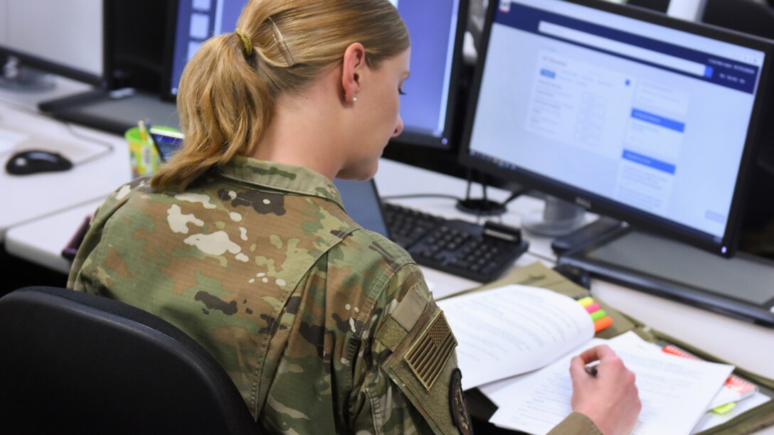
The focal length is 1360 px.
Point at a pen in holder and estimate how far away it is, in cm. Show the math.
Position in the image: (141, 151)
Opposite edges: (137, 123), (146, 174)
Apparent span = √((146 - 137)² + (174 - 123)²) = 52 px
True span ≈ 7.8 cm
Depth = focal length · true span / apparent span = 1360 · 7.8 / 52 = 204.0 cm
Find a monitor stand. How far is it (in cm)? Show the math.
Position in the image: (555, 218)
Opposite edges: (521, 224), (585, 213)
Apparent span = √((585 - 521)² + (224 - 213)²) = 65 px
True span ≈ 9.8 cm
Depth = focal length · true span / apparent span = 1360 · 9.8 / 65 = 205.0 cm
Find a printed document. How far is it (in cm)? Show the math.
Position in the image: (653, 381)
Opposite edges: (498, 401), (728, 376)
Apparent span = √((728 - 498)² + (401 - 376)²) = 231 px
True span ≈ 27.7 cm
Depth = focal length · true span / apparent span = 1360 · 27.7 / 231 = 163.1 cm
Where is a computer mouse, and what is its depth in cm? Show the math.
Position in the image: (36, 162)
Opposite edges: (6, 163), (71, 162)
Apparent span = √((71 - 6)² + (163 - 162)²) = 65 px
True span ≈ 10.4 cm
Depth = focal length · true span / apparent span = 1360 · 10.4 / 65 = 217.6 cm
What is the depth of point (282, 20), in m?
1.45
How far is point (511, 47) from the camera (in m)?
1.96
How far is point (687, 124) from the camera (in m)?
1.82
